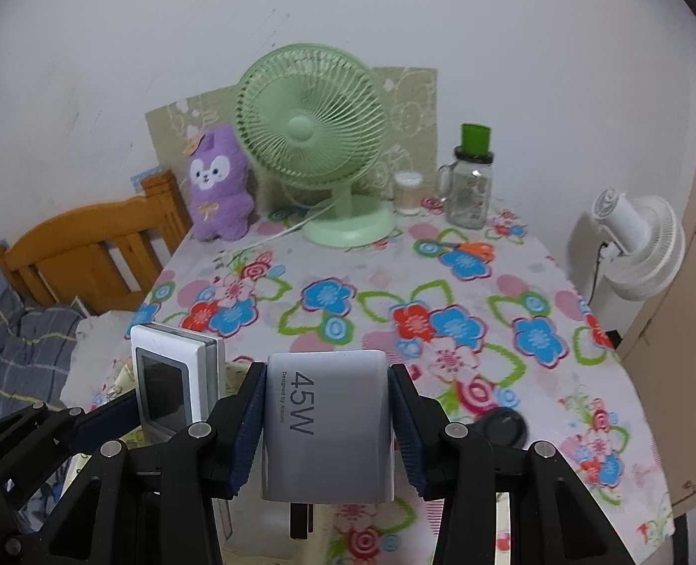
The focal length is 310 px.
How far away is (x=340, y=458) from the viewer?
0.089m

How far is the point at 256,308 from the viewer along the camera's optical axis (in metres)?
0.409

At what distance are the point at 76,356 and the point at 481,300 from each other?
755 millimetres

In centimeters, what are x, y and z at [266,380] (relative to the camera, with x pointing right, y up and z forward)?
(-2.9, -3.6, 10.5)

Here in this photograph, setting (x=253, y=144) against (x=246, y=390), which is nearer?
(x=246, y=390)

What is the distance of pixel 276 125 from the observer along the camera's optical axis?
0.349 meters

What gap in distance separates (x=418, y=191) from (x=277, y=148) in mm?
292

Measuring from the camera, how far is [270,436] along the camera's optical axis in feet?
0.307

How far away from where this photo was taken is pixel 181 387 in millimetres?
105

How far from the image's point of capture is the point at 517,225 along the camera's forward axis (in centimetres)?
53.6

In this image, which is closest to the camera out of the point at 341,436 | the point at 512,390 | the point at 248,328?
the point at 341,436

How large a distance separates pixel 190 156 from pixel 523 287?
0.632 metres

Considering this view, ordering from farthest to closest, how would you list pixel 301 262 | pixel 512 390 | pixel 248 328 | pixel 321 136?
pixel 301 262, pixel 248 328, pixel 321 136, pixel 512 390

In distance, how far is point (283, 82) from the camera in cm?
31.6

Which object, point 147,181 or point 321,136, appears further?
point 147,181

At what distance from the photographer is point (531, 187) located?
0.618 m

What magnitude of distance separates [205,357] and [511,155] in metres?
0.703

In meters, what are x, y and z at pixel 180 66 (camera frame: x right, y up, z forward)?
(-0.318, 0.432, 0.425)

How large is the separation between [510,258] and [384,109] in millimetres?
305

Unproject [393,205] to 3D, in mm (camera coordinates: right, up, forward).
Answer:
(93, 158, 611)

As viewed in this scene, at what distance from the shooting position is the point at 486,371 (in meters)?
0.304

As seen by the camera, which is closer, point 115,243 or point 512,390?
point 512,390

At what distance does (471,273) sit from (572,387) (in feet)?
0.734
